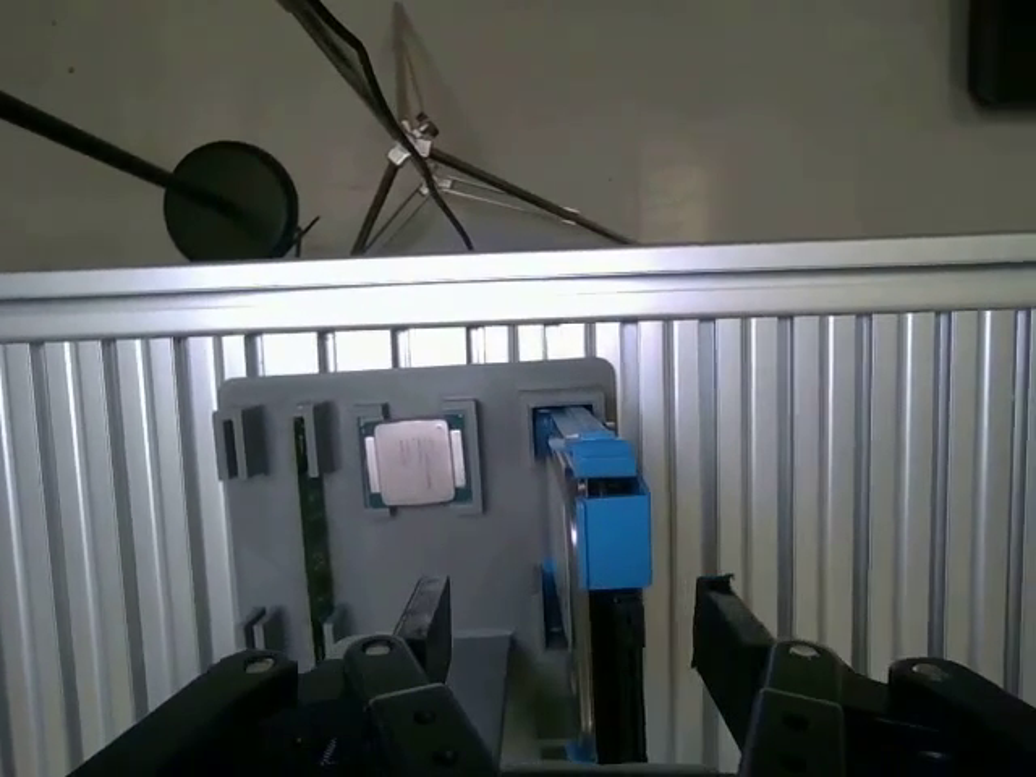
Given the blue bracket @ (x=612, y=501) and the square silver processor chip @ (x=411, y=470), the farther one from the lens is the square silver processor chip.
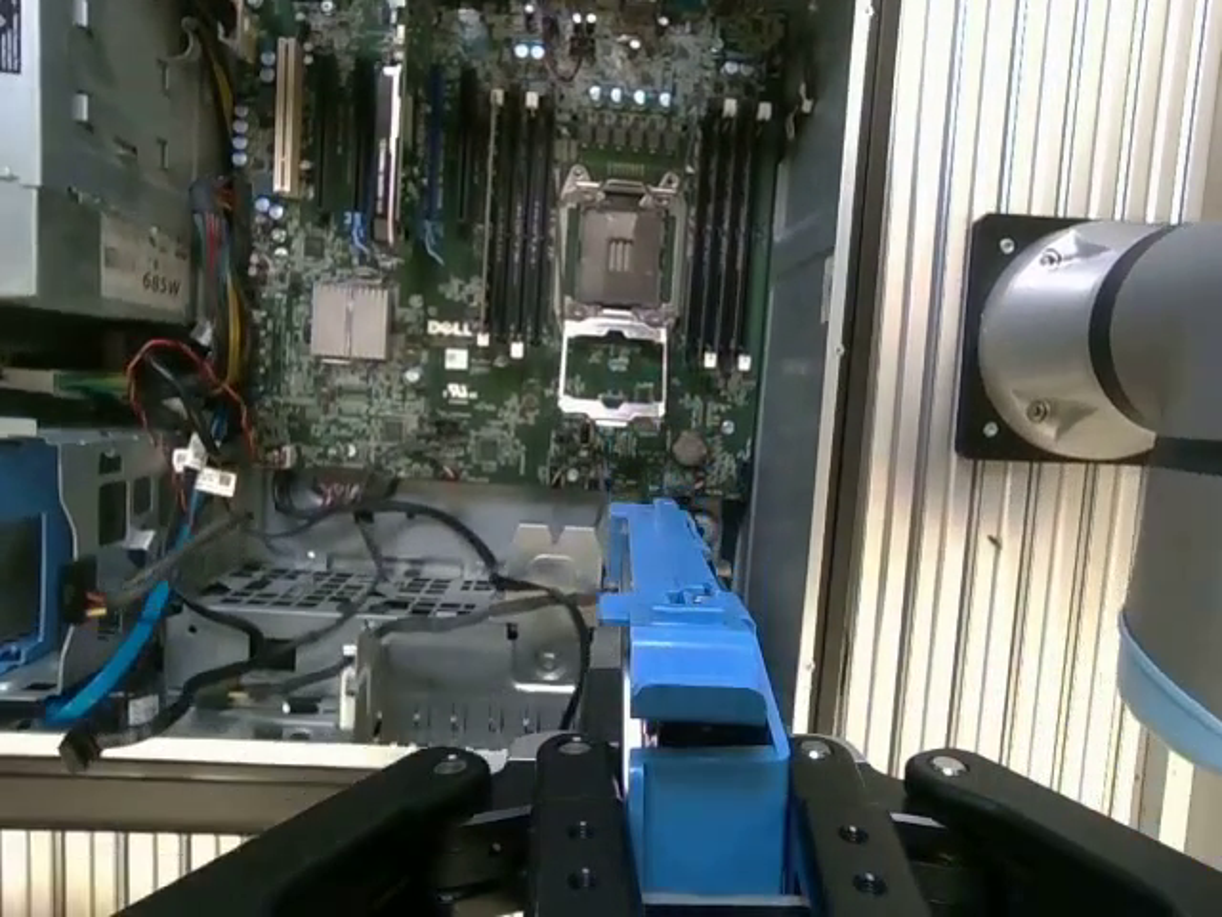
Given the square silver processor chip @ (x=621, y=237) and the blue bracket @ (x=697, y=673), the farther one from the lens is the square silver processor chip.
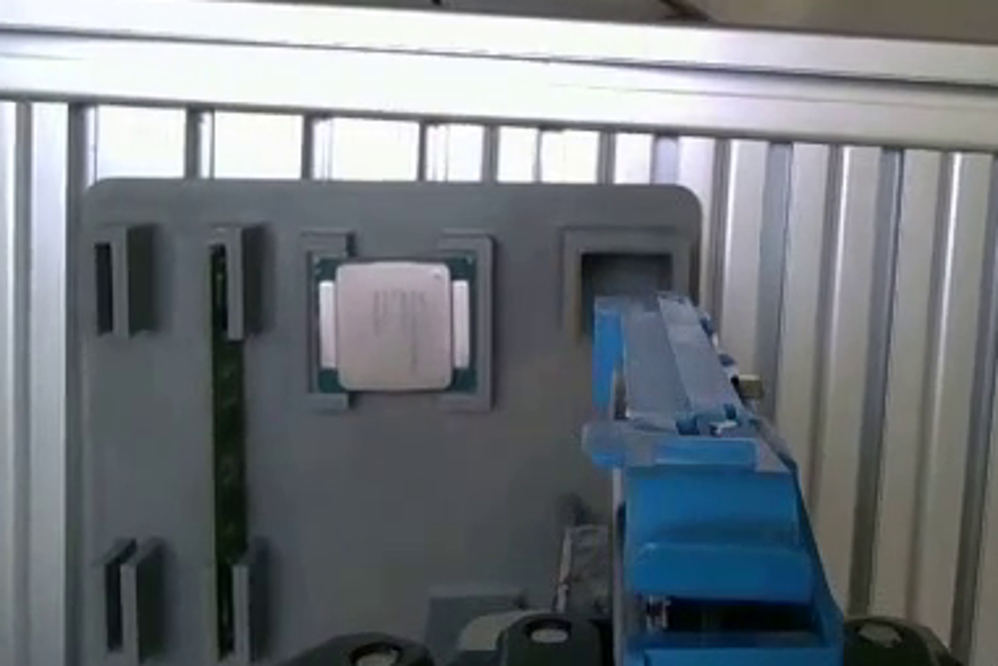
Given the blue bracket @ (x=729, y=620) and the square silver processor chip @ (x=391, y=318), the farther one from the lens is the square silver processor chip.
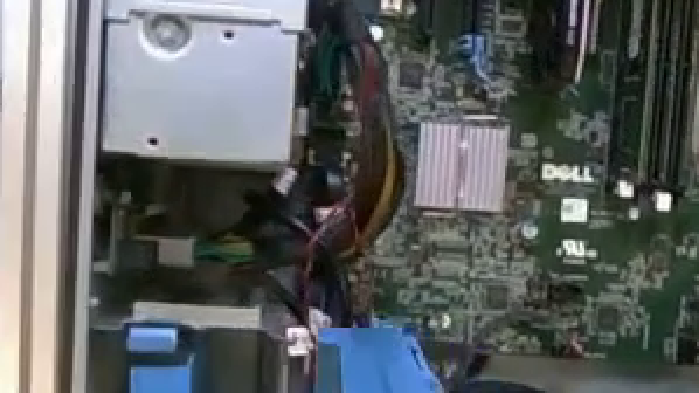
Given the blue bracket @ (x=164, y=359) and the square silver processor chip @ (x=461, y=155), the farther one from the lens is the square silver processor chip.
